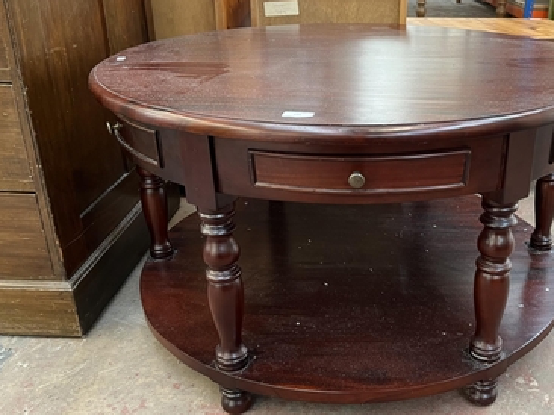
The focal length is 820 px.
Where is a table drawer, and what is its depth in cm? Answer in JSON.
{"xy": [361, 173], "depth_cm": 126.9}
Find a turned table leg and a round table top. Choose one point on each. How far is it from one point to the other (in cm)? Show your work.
Turned table leg: at (226, 299), depth ≈ 140.9 cm
Round table top: at (348, 79), depth ≈ 145.8 cm
Difference across the image ≈ 43.7 cm
Depth difference = 145.8 - 140.9 = 4.9 cm
Straight-line distance = sqrt(difference across the image^2 + depth difference^2) = sqrt(43.7^2 + 4.9^2) = 44.0 cm
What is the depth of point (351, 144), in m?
1.22
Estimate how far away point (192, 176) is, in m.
1.32
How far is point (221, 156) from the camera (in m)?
1.29
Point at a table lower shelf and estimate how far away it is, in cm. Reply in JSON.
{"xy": [350, 300], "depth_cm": 167.4}
